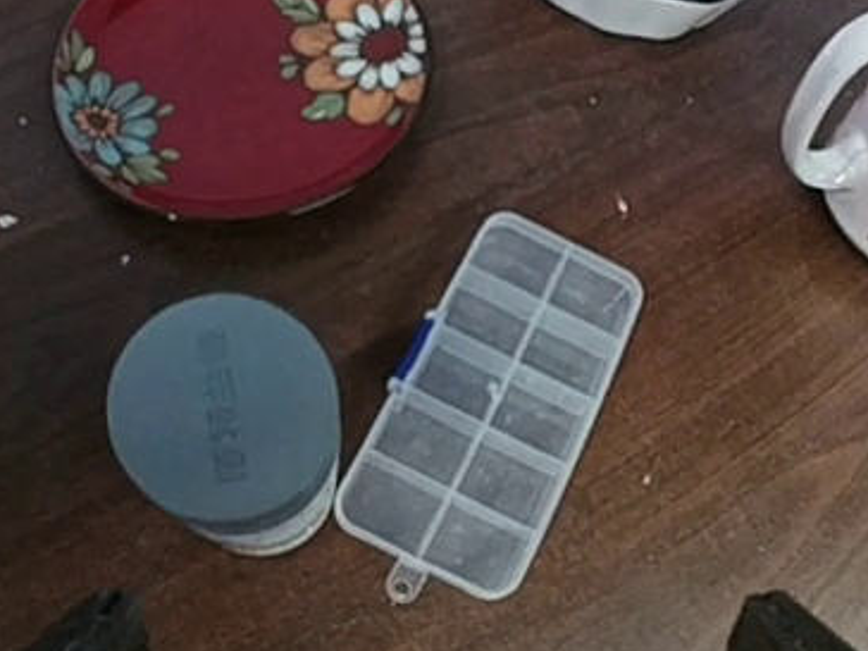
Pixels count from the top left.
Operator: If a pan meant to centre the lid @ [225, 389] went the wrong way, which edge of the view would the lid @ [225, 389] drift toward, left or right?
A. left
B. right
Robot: A.
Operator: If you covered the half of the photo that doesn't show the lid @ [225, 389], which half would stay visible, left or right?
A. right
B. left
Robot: B.
